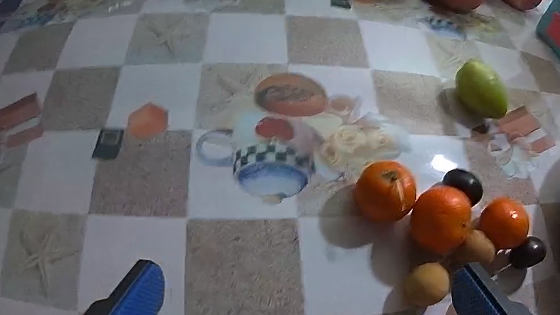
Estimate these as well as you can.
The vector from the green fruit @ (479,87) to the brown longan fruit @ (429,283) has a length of sixteen centimetres.
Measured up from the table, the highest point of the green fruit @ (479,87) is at three centimetres.
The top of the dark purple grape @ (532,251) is two centimetres above the table.
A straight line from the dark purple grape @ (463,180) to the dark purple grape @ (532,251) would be seven centimetres long.
